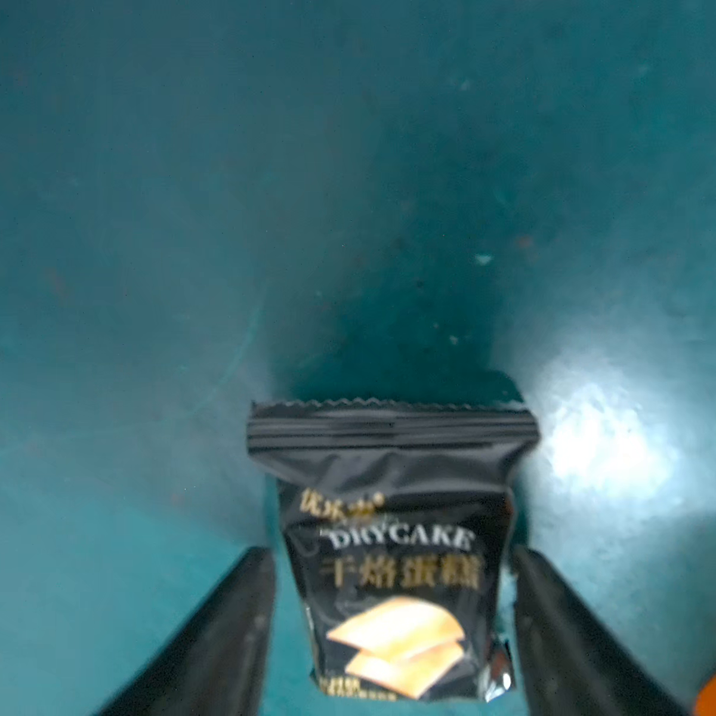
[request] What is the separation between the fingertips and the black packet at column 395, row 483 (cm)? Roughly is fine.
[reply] 4
